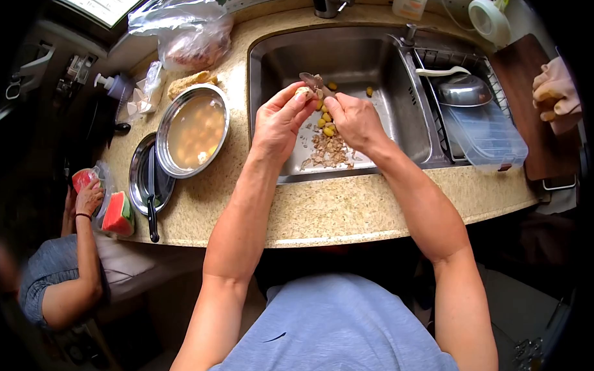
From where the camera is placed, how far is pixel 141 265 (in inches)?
19.62

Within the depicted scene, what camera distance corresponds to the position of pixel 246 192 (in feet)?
0.981

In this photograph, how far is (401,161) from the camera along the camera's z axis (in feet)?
0.874

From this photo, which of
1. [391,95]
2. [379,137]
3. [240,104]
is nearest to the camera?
[379,137]

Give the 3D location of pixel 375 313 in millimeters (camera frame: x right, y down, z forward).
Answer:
(118, 187, 235)

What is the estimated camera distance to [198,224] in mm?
382

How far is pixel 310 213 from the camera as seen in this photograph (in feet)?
1.125

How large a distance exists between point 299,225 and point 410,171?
0.206 metres

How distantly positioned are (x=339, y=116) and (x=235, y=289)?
1.070 feet

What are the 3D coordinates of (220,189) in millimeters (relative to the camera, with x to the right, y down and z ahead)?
(-152, 7, 377)

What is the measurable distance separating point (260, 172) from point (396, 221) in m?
0.244

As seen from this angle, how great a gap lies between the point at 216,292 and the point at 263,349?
4.45 inches

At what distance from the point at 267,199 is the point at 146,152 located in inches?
15.99

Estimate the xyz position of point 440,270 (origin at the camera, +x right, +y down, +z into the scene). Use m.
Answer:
(0.228, 0.130, 0.233)

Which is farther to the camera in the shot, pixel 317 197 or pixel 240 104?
pixel 240 104

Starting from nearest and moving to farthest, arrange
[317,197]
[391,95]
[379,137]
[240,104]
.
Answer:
[379,137]
[317,197]
[240,104]
[391,95]

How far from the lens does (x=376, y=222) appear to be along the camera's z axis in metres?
0.321

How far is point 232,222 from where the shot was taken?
0.962 ft

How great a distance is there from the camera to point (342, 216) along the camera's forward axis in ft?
1.091

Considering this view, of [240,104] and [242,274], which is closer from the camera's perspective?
[242,274]

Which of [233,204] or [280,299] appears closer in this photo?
[233,204]

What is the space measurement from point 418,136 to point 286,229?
36.2cm

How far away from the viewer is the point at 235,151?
37.7 centimetres
